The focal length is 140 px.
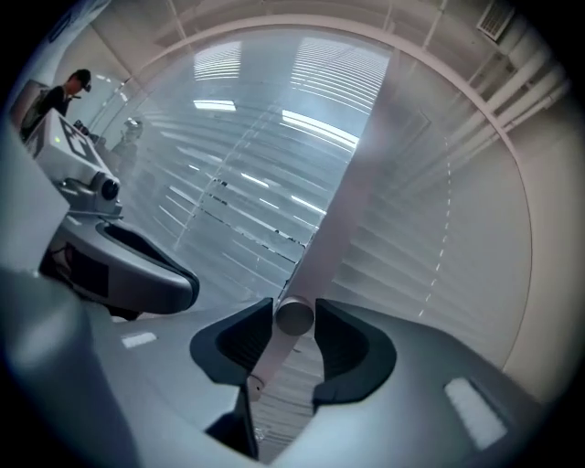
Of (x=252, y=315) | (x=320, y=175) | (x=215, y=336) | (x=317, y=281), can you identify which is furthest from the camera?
(x=320, y=175)

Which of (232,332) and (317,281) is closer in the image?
(232,332)

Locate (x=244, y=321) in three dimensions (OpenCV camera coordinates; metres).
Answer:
(-0.030, 0.055, 0.073)

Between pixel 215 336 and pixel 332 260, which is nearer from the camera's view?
pixel 215 336

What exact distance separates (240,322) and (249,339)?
0.020 metres

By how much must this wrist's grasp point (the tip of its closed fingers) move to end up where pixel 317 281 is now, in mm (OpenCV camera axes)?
(28, -11, 7)

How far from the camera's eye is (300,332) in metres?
0.106

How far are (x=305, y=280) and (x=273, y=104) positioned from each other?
0.292 metres

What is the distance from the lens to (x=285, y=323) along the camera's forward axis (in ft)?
0.351

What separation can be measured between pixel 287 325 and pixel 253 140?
24.1cm

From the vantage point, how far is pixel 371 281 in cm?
13.9

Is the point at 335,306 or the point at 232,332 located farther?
the point at 335,306

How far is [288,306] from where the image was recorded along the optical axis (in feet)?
0.346

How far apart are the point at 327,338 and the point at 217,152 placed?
0.267m

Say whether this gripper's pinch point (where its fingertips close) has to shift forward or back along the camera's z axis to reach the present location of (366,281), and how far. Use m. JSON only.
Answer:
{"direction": "forward", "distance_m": 0.032}

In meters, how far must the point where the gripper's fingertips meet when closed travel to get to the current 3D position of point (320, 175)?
0.148

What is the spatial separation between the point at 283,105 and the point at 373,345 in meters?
0.323

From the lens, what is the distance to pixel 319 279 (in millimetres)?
115

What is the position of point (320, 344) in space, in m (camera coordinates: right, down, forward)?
(0.022, 0.091, 0.093)

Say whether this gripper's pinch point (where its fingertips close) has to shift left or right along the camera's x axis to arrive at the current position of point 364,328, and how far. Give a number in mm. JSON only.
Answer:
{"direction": "right", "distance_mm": 44}

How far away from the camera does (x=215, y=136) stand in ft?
0.619

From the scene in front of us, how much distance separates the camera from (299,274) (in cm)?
11.1

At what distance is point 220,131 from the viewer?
19.1cm

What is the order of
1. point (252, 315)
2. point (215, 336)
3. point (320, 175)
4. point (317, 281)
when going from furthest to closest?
point (320, 175) → point (317, 281) → point (252, 315) → point (215, 336)

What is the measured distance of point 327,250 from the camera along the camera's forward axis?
0.379 ft

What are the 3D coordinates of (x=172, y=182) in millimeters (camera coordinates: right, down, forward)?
(-198, -81, 176)

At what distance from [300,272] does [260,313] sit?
44 mm
